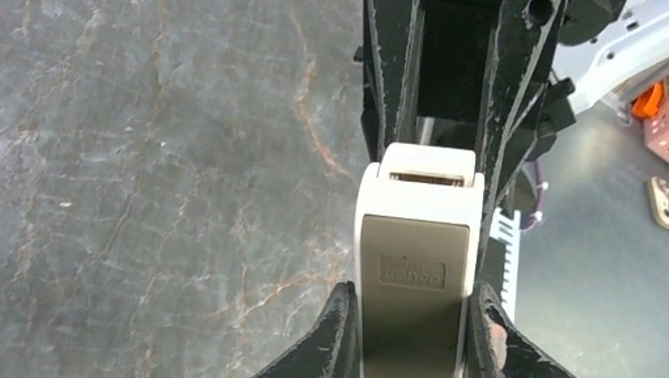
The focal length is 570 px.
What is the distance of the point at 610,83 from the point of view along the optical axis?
0.418 metres

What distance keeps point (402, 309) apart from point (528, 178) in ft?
1.637

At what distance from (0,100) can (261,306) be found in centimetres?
21.3

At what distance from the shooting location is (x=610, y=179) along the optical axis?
0.669 meters

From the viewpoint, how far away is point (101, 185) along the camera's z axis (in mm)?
402

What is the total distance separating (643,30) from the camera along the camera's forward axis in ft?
1.297

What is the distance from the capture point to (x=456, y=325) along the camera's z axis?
0.130 meters

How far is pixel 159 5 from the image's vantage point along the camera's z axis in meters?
0.498

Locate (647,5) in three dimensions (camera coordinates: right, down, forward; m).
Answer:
(0.229, -0.135, 0.391)

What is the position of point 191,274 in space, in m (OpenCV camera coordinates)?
(-0.094, 0.058, 0.396)

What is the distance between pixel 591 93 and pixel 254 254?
0.931ft

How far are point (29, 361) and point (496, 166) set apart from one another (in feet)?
0.953

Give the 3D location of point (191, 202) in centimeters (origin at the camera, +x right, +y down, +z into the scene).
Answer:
(-9.9, 1.0, 42.2)

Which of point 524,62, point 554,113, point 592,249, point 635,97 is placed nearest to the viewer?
point 524,62

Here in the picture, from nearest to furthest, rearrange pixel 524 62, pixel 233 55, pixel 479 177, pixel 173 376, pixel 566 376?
pixel 566 376, pixel 479 177, pixel 524 62, pixel 173 376, pixel 233 55

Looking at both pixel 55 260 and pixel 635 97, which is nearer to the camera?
pixel 55 260

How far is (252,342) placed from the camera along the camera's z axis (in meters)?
0.389

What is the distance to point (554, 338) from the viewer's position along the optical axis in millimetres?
500

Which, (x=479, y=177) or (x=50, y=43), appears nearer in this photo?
(x=479, y=177)

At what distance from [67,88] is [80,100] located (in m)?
0.011

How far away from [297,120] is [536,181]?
275 millimetres

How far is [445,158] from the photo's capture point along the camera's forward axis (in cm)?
13.3

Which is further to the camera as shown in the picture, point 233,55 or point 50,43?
point 233,55
